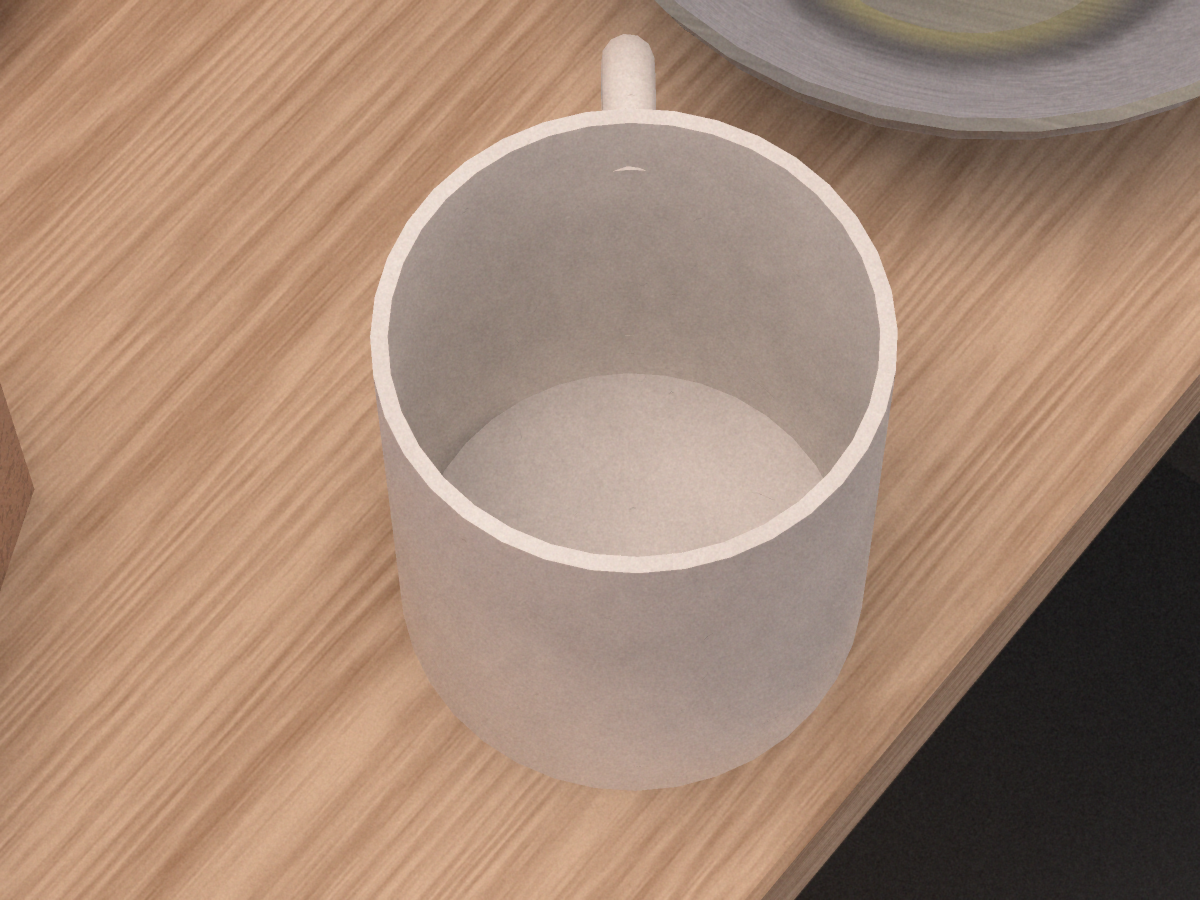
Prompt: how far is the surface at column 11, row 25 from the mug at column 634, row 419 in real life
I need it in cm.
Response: Looks like 16.2 cm.

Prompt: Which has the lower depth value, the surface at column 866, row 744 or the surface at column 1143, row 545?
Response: the surface at column 866, row 744

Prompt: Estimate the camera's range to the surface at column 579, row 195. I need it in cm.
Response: Maybe 67.7 cm.

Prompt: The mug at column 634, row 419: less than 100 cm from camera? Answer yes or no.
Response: Yes

